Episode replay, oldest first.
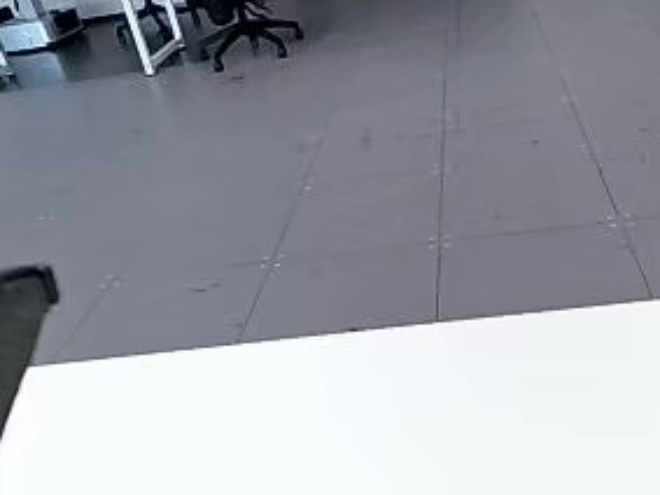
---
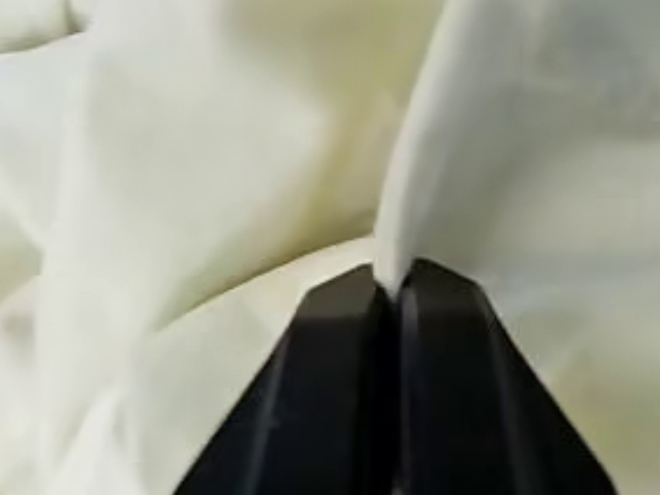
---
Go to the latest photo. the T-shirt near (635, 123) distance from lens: 9.2 centimetres
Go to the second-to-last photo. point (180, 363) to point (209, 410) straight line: 5.5 centimetres
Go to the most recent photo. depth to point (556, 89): 9.0 centimetres
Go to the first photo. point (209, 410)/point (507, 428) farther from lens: point (209, 410)
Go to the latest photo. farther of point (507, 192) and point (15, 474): point (15, 474)
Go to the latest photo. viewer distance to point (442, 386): 6.7 centimetres
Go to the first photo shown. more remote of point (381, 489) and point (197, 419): point (197, 419)
